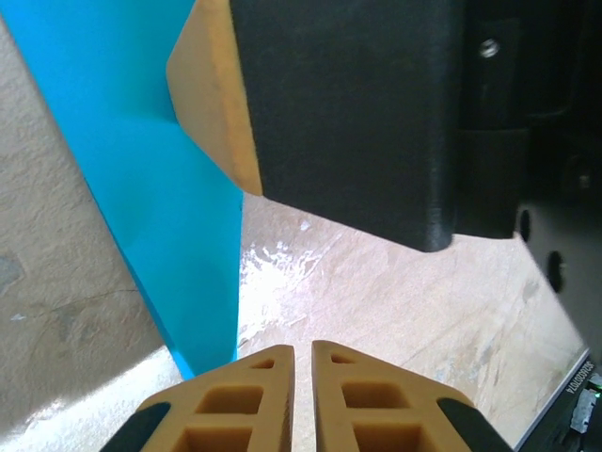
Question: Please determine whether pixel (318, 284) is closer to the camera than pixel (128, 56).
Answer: no

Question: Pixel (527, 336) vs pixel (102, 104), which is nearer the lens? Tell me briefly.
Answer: Comparing how far pixel (527, 336) and pixel (102, 104) are from the camera, the nearer is pixel (102, 104).

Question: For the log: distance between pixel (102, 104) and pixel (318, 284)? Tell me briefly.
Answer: A string stretched from pixel (102, 104) to pixel (318, 284) would measure 8.6 centimetres.

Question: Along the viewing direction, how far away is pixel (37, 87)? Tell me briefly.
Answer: Seen from the camera, pixel (37, 87) lies at a depth of 7.6 centimetres.

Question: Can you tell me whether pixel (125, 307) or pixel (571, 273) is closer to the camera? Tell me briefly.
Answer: Measured from the camera, the closer of pixel (125, 307) and pixel (571, 273) is pixel (571, 273).

